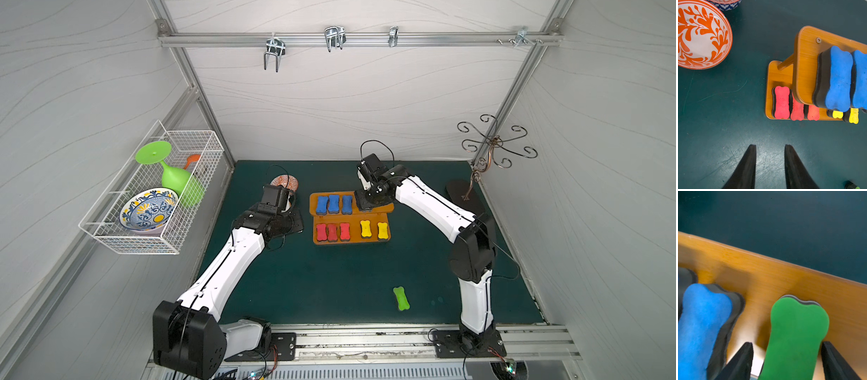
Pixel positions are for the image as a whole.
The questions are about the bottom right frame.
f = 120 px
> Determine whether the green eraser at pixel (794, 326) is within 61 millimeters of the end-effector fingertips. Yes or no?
yes
